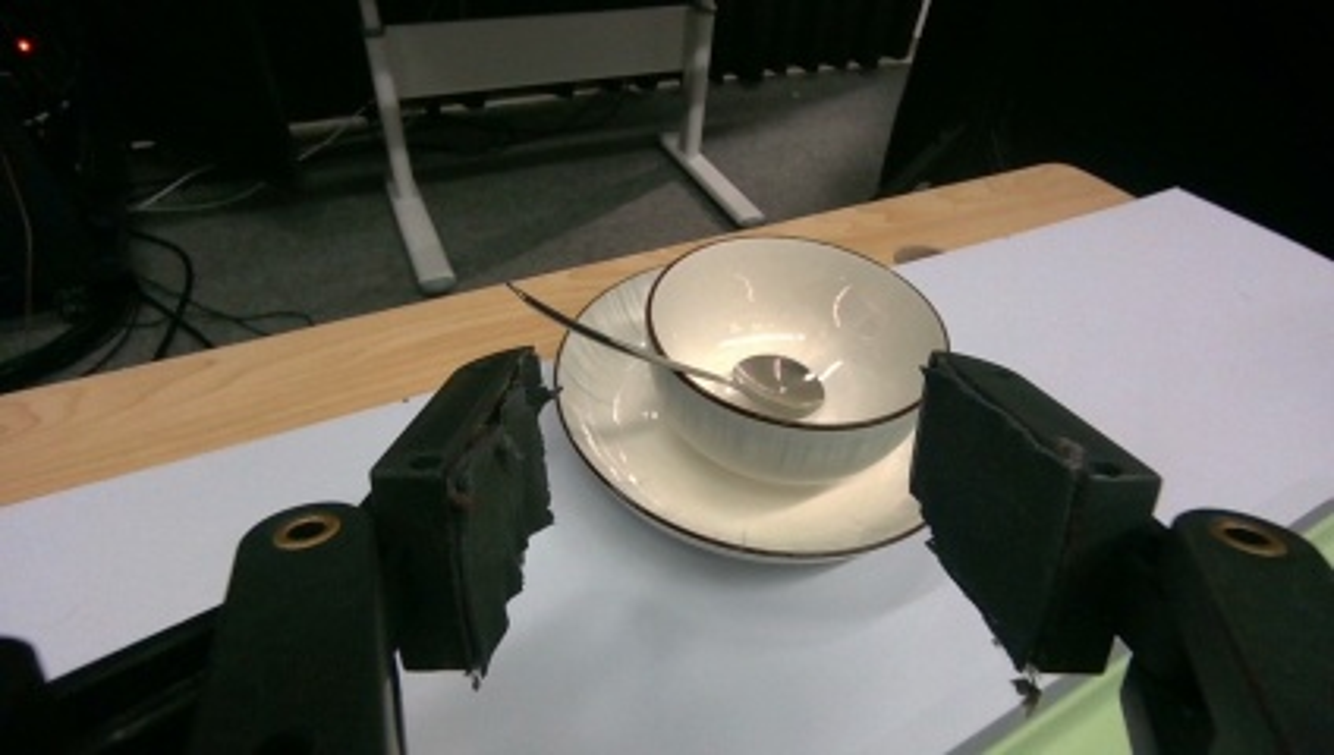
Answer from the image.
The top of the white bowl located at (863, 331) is 72 mm above the table.
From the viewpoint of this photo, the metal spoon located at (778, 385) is 295 mm away.
